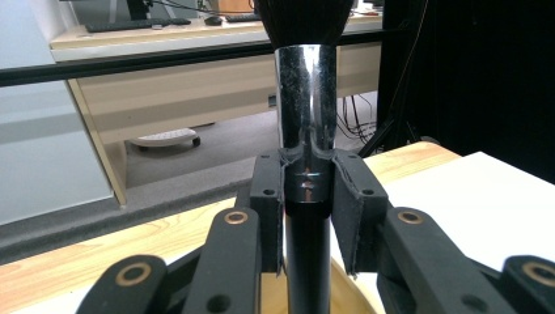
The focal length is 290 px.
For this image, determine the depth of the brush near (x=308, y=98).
It's roughly 9.3 centimeters from the lens.
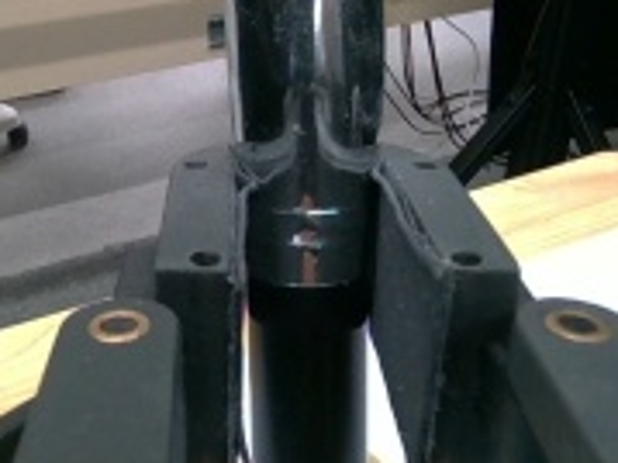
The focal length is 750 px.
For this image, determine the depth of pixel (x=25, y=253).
It's roughly 146.5 centimeters from the lens.
